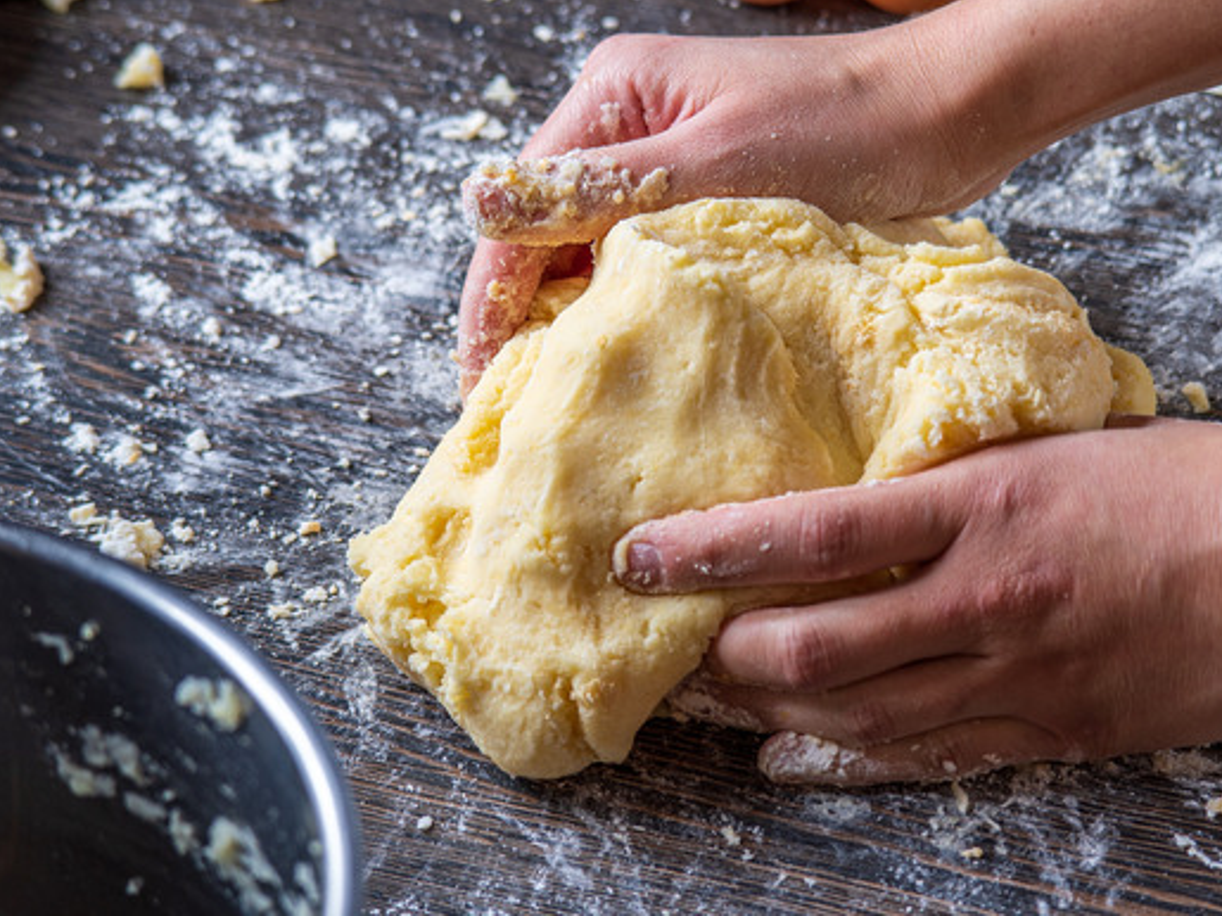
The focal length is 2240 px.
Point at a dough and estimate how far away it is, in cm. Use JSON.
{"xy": [698, 428], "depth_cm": 50.7}
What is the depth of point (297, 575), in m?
0.562
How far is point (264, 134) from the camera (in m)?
0.686
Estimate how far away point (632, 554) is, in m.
0.494
